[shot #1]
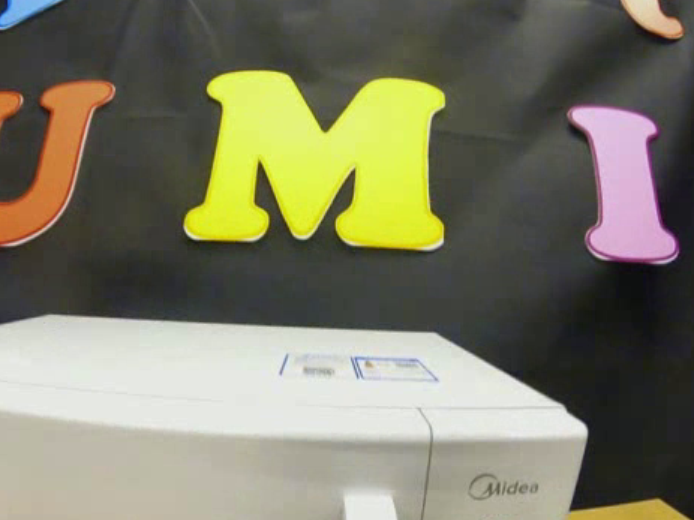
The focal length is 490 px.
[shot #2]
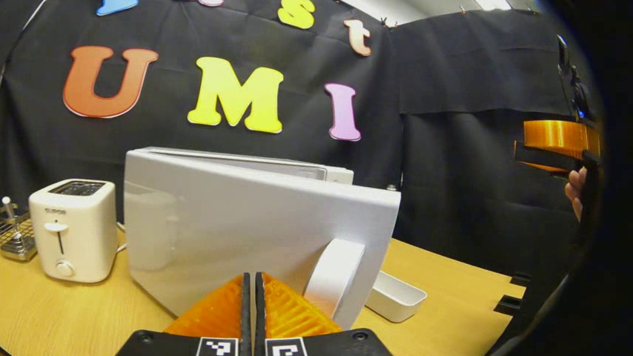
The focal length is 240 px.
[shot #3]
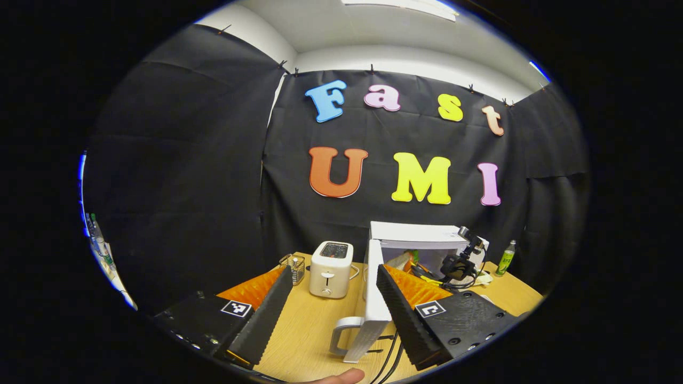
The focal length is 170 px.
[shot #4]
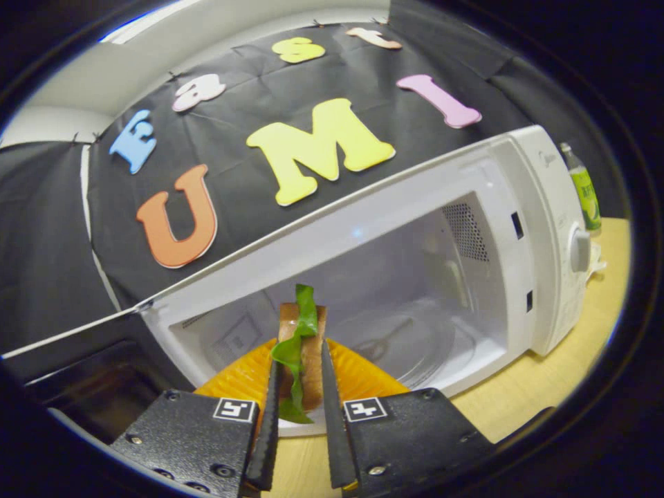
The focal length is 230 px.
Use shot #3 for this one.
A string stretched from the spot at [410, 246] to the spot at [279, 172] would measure 74.0 centimeters.
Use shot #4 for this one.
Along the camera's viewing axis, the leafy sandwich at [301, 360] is 11.4 centimeters out.
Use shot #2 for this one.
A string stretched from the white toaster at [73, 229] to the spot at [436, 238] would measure 129.7 centimeters.
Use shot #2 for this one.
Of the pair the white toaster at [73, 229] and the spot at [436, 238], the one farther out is the spot at [436, 238].
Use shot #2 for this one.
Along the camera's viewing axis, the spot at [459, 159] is 98.3 centimeters out.
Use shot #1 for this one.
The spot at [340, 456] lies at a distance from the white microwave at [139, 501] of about 8.4 centimeters.
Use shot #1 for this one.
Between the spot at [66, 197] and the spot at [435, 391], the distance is 57.9 centimeters.
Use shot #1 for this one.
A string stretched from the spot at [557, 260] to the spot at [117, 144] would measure 61.3 centimeters.
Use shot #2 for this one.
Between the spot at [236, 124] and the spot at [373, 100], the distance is 68.3 centimeters.
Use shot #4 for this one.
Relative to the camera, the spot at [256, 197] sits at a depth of 54.0 centimeters.
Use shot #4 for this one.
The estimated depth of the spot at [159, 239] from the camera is 51.9 centimeters.
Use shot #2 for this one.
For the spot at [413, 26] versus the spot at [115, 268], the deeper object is the spot at [413, 26].
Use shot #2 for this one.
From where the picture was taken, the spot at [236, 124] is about 73.4 centimeters away.
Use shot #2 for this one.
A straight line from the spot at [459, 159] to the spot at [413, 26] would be 92.4 centimeters long.
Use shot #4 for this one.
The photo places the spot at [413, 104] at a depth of 52.0 centimeters.
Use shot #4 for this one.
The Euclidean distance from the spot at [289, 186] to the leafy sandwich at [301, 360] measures 50.7 centimeters.
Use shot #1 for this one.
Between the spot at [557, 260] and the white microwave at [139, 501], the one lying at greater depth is the spot at [557, 260].
